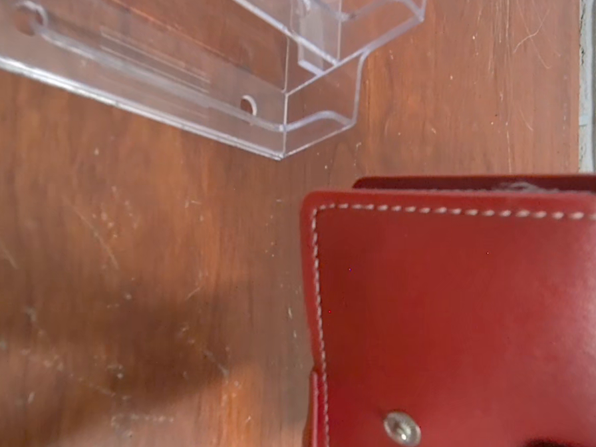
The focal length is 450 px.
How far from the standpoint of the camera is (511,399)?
92mm

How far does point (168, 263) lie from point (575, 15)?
1.904 feet

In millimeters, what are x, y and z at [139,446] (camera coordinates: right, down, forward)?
(-42, 55, 116)

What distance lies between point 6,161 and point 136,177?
29 millimetres

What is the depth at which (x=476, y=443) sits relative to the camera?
9.7 cm

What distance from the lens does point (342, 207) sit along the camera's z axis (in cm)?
9.7

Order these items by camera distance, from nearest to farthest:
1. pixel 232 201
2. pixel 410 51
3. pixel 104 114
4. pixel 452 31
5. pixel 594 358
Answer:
1. pixel 594 358
2. pixel 104 114
3. pixel 232 201
4. pixel 410 51
5. pixel 452 31

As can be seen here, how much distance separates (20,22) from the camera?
3.97 inches

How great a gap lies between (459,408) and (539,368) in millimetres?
19

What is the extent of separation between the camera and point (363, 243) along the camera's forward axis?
9.7 cm

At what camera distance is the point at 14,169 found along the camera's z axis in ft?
0.33

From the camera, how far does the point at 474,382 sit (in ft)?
0.31

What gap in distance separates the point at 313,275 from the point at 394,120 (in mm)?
135

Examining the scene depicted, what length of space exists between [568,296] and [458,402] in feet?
0.10

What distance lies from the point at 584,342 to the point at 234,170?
103 millimetres

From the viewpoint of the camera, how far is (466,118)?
11.24 inches

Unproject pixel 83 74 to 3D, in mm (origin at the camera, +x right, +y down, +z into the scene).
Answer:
(-50, -32, 110)

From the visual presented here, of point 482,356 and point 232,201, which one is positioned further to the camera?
point 232,201

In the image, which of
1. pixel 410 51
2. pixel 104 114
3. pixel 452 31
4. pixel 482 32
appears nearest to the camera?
pixel 104 114

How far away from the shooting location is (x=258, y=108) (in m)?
0.15

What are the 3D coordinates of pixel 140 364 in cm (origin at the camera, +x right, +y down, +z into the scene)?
(-4.2, 3.5, 11.8)

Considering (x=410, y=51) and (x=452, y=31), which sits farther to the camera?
(x=452, y=31)

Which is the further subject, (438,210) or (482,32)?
(482,32)
